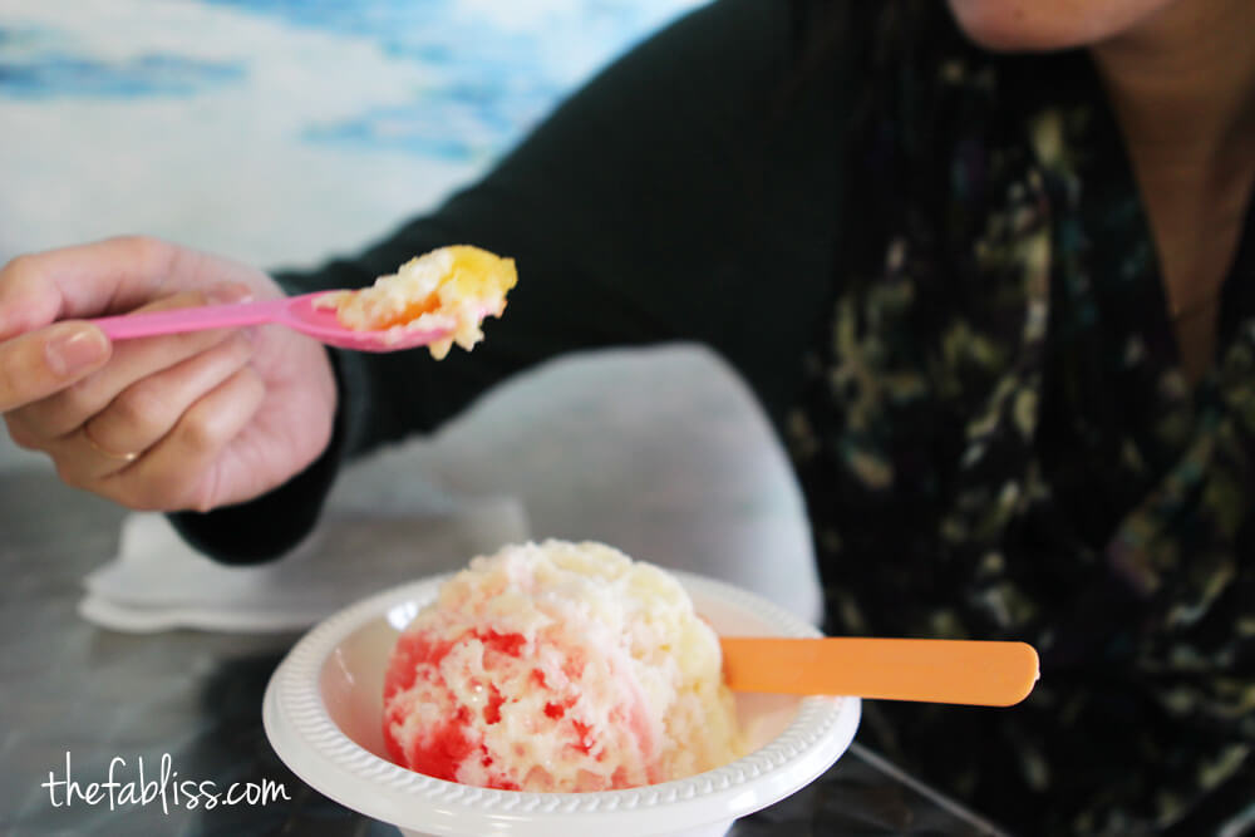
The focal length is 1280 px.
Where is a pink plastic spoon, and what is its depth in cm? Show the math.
Pixel: (269, 314)
Edge pixels: (90, 321), (452, 331)
Span in pixels = √((452 - 90)² + (331 - 321)²) = 362 px
True span ≈ 8.9 cm
Depth = focal length × true span / span in pixels = 1280 × 8.9 / 362 = 31.5 cm
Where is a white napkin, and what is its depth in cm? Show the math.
Pixel: (294, 577)
Edge pixels: (79, 604), (527, 532)
Span in pixels = √((527 - 79)² + (604 - 532)²) = 454 px
True span ≈ 17.2 cm
Depth = focal length × true span / span in pixels = 1280 × 17.2 / 454 = 48.5 cm
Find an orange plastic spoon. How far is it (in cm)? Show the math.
Pixel: (884, 669)
Edge pixels: (723, 661), (1037, 674)
Span in pixels = √((1037 - 723)² + (674 - 661)²) = 314 px
True span ≈ 7.1 cm
Depth = focal length × true span / span in pixels = 1280 × 7.1 / 314 = 28.9 cm
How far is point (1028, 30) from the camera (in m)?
0.434
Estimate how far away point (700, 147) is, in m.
0.575
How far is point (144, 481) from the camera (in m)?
0.360
